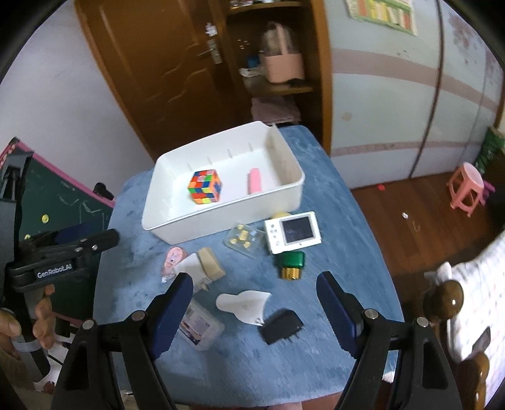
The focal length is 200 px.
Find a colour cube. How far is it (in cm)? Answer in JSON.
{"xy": [205, 186], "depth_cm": 38.7}
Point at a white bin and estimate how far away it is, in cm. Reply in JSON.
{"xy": [170, 227], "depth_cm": 33.1}
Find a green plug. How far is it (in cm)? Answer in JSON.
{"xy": [292, 263], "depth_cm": 28.5}
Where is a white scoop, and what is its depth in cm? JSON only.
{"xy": [245, 304], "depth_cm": 27.9}
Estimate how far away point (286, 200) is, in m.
0.336
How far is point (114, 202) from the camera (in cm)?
66.1
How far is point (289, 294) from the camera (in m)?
0.292
